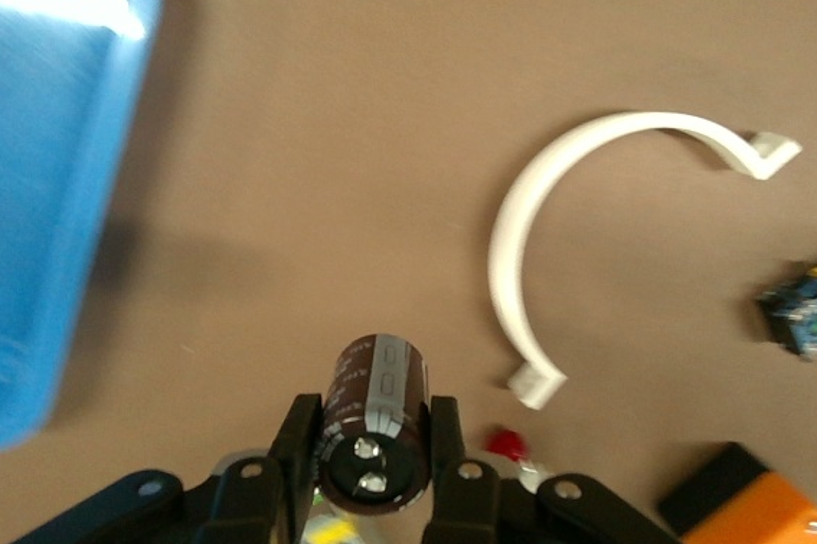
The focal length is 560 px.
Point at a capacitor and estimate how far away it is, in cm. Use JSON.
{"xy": [373, 446], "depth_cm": 13.1}
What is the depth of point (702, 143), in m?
0.308
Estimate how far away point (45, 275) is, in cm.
28.4
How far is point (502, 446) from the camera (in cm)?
32.1
